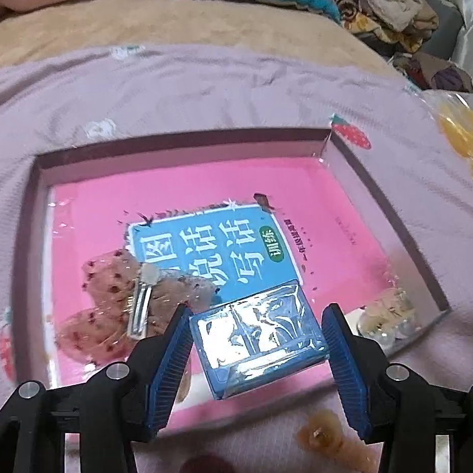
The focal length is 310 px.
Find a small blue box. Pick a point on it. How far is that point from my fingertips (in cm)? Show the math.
Where the fingertips would meet: pixel (255, 319), depth ≈ 13.1 cm
Small blue box: pixel (259, 337), depth ≈ 9.8 cm
Ahead = object depth − fingertip depth = 9.8 − 13.1 = -3.3 cm
Right of the fingertips ≈ 0.1 cm
Down from the fingertips ≈ -0.3 cm
Straight-line distance = √(ahead² + right² + down²) = √((-3.3)² + 0.1² + (-0.3)²) = 3.3 cm
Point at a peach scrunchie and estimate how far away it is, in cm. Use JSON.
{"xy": [333, 438], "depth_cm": 15.8}
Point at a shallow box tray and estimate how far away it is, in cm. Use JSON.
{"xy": [378, 197], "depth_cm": 28.4}
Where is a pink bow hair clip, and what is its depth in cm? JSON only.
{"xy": [119, 304], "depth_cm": 17.2}
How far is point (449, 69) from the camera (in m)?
1.219
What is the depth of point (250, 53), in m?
0.490
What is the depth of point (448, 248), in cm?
30.2
